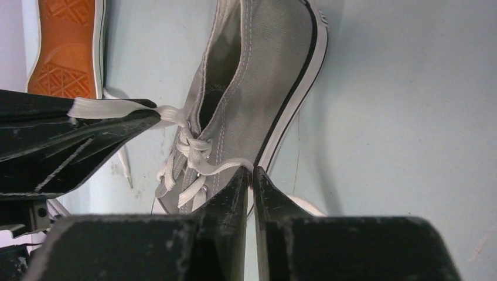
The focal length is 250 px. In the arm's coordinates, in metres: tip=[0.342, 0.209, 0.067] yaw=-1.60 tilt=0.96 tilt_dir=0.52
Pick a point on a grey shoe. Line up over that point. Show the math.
Grey shoe: pixel (259, 67)
Going straight down, the gripper lands at: (295, 156)
Offset right in the picture ~ -0.003 m
Offset up in the picture ~ 0.062 m
Picture right, in the arm's axes = (cos(yaw), sin(yaw)) = (cos(-1.60), sin(-1.60)) = (-0.029, -1.000)
Picture up, in the arm's axes = (-sin(yaw), cos(yaw)) = (1.000, -0.029)
Move = offset right * picture right + offset up * picture up = -0.003 * (-0.029, -1.000) + 0.062 * (1.000, -0.029) = (0.062, 0.001) m
New position = tip + move = (0.342, 0.209) + (0.062, 0.001) = (0.404, 0.210) m
Distance to move = sqrt(0.062**2 + 0.001**2) = 0.062 m
Already lined up (within 0.02 m)? 0.062 >= 0.02, so no
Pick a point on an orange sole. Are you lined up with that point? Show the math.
Orange sole: pixel (63, 76)
Going straight down, the gripper lands at: (295, 156)
Offset right in the picture ~ -0.302 m
Offset up in the picture ~ 0.084 m
Picture right, in the arm's axes = (cos(yaw), sin(yaw)) = (cos(-1.60), sin(-1.60)) = (-0.029, -1.000)
Picture up, in the arm's axes = (-sin(yaw), cos(yaw)) = (1.000, -0.029)
Move = offset right * picture right + offset up * picture up = -0.302 * (-0.029, -1.000) + 0.084 * (1.000, -0.029) = (0.093, 0.300) m
New position = tip + move = (0.342, 0.209) + (0.093, 0.300) = (0.435, 0.509) m
Distance to move = sqrt(0.093**2 + 0.300**2) = 0.314 m
Lined up (within 0.02 m)? 0.314 >= 0.02, so no
